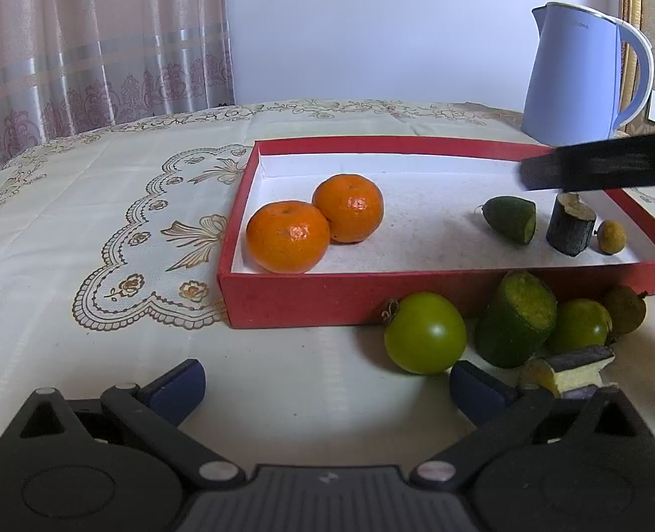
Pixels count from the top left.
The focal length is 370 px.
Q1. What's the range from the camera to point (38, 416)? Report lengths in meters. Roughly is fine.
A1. approx. 0.07 meters

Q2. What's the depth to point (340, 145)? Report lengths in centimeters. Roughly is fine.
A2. approx. 31 centimeters

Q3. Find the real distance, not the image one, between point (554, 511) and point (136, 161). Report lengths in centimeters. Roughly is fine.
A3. approx. 45 centimeters

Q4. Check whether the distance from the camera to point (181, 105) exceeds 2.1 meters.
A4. no

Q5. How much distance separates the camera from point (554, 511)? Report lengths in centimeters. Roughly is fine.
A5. approx. 4 centimeters

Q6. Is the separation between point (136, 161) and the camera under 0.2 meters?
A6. no

